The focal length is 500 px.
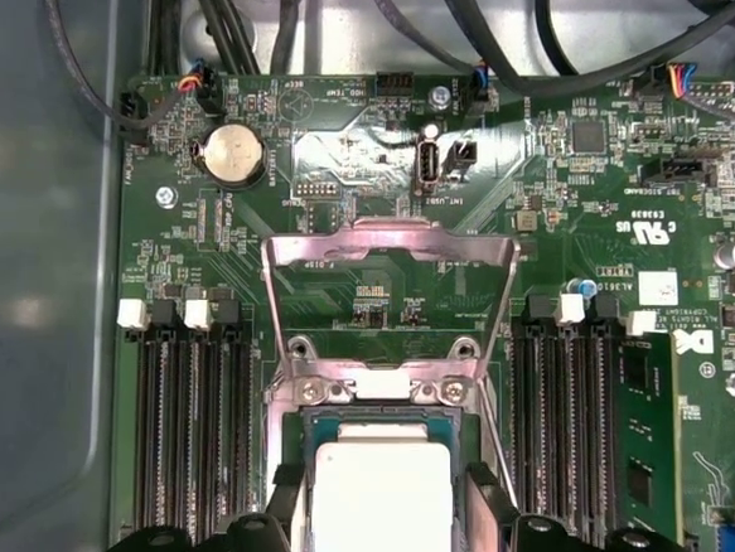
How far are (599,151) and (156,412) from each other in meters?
0.17

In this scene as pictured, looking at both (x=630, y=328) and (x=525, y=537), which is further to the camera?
(x=630, y=328)

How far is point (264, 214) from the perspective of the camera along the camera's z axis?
17.1 centimetres

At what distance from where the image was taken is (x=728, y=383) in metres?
0.17

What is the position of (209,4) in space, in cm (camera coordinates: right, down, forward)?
(-6.0, -10.3, 18.6)

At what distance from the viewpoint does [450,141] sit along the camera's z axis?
0.17m

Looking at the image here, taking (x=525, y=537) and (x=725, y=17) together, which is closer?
(x=525, y=537)

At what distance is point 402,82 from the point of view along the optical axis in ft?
0.57

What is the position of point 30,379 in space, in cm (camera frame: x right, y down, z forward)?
(-8.9, 2.7, 12.9)

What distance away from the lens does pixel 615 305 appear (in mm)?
152

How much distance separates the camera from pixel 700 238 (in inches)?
6.81

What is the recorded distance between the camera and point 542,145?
174mm

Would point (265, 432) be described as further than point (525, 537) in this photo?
Yes

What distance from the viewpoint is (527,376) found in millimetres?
166

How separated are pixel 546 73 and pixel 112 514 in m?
0.22

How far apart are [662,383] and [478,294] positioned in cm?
5.9

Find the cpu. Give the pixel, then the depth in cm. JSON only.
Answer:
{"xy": [377, 503], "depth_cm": 15.6}

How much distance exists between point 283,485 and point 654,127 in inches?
6.65
